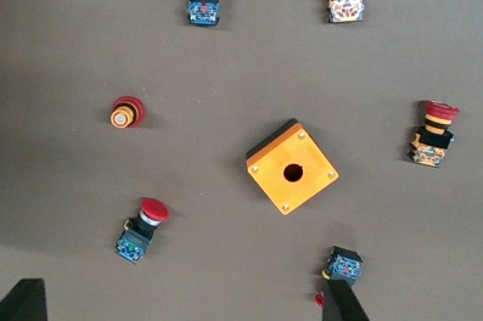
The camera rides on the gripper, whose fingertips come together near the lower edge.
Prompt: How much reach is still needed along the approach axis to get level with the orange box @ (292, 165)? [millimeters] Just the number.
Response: 374

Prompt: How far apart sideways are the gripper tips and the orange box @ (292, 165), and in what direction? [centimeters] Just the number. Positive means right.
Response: +8.8

